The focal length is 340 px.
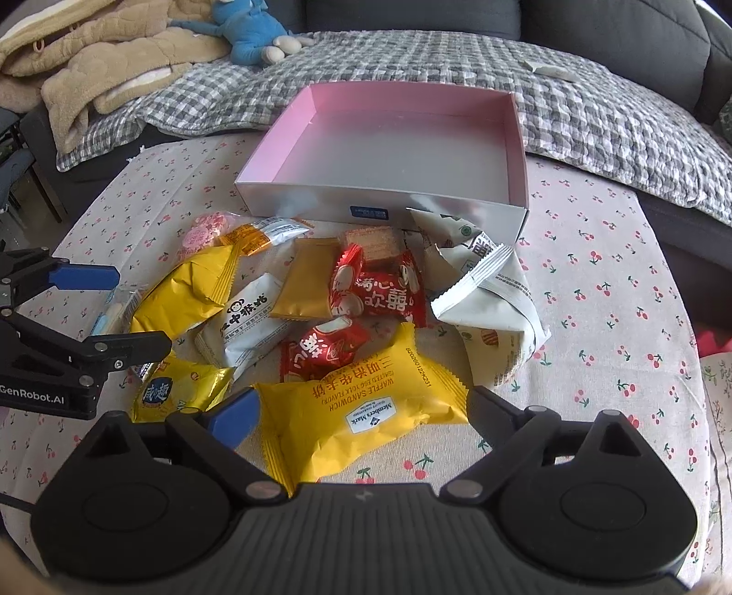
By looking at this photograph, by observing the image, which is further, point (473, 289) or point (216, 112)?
point (216, 112)

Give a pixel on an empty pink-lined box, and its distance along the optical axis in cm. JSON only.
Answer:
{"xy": [316, 202], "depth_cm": 27.5}

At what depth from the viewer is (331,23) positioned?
0.638 metres

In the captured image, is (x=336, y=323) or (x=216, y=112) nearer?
(x=336, y=323)

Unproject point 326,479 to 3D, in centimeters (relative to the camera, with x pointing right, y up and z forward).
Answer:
(-2.1, -9.6, 17.8)

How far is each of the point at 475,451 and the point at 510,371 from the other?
2.03 inches

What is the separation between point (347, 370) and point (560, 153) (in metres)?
0.363

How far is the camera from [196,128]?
44.5 centimetres

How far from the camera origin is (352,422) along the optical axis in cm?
15.5

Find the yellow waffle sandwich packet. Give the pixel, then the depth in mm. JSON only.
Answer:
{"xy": [366, 412], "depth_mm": 157}

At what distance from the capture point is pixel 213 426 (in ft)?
0.301

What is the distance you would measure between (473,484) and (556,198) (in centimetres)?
34.5

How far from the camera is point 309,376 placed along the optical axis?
0.190 metres

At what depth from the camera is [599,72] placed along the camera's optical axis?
17.97 inches

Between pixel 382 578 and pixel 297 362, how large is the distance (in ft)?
0.522

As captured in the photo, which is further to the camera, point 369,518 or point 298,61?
point 298,61

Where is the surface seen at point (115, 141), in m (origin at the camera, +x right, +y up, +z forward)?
(-0.505, 0.348, 0.495)

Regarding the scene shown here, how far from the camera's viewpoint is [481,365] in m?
0.194

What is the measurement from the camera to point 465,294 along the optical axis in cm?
17.9
